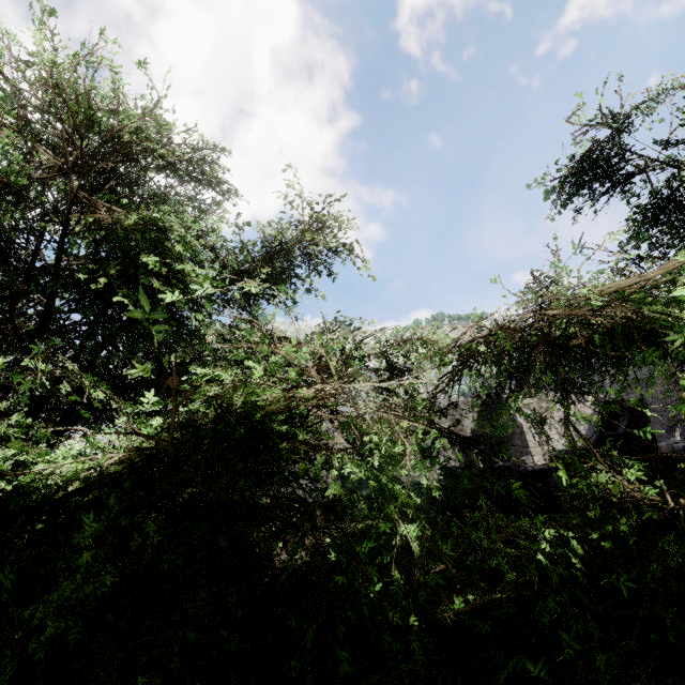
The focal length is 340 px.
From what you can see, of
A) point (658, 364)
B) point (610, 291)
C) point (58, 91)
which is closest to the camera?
point (658, 364)

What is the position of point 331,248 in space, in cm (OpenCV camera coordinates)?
(-22, -181, 663)

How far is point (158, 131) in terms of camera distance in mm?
2797

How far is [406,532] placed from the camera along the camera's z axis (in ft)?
8.77

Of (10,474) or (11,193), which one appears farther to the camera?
(11,193)

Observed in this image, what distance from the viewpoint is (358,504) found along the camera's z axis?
7.84 metres

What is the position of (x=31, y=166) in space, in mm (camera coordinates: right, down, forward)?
(-2505, -1419, 2760)

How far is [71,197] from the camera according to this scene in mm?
3285

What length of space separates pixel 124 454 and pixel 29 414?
4533mm

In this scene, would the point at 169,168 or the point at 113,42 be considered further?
the point at 169,168

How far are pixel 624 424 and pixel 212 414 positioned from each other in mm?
9678

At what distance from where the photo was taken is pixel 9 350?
15.8ft

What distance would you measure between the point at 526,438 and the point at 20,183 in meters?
25.7

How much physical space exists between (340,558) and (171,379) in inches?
99.5

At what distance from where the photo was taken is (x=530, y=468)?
27.6 feet

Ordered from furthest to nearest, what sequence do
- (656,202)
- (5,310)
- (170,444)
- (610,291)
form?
1. (656,202)
2. (5,310)
3. (610,291)
4. (170,444)

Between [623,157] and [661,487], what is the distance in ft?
15.1

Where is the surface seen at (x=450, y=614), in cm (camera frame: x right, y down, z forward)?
(88, 224, 281)

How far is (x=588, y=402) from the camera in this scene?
27.8 m

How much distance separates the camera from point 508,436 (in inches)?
977

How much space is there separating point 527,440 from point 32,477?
25256 mm

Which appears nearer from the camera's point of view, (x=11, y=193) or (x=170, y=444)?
(x=170, y=444)

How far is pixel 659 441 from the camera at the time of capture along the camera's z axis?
2352 cm
